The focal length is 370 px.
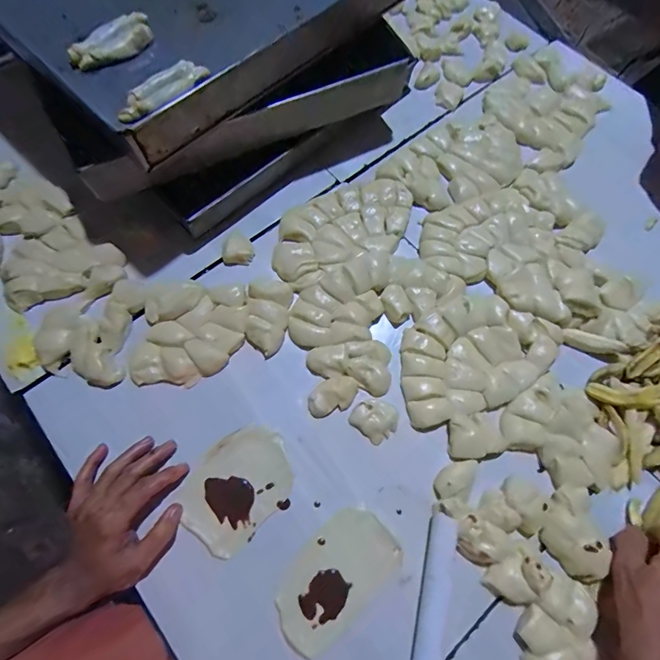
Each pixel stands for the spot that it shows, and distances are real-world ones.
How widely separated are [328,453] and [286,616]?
0.160 meters

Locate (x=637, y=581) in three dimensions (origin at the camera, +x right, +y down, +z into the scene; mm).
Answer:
(282, 231, 343)

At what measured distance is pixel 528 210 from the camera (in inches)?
20.80

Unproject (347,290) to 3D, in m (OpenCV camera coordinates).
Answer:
(0.022, -0.050, 0.472)

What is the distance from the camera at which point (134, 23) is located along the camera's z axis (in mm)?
455

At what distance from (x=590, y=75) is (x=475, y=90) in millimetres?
190

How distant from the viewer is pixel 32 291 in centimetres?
45.4

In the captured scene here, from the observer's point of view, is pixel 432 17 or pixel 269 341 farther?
pixel 432 17

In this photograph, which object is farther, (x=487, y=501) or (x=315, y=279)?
(x=315, y=279)

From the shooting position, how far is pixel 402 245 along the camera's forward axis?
20.24 inches

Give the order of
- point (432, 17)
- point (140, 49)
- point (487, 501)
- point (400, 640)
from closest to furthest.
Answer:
point (400, 640), point (487, 501), point (140, 49), point (432, 17)

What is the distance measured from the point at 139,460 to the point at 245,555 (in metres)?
0.149

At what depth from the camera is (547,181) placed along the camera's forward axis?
55.2cm

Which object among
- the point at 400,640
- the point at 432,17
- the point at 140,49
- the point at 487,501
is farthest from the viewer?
the point at 432,17

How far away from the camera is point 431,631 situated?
0.367 meters

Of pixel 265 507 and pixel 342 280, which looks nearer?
pixel 265 507

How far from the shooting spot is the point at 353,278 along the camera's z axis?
47.8cm

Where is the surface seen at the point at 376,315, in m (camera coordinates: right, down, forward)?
(0.060, -0.018, 0.476)

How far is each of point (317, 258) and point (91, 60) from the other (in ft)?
1.164

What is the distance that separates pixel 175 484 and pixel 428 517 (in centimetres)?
27.4

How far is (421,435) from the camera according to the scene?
0.430 meters

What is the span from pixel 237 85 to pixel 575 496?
0.577m

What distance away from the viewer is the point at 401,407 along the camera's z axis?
1.435 feet
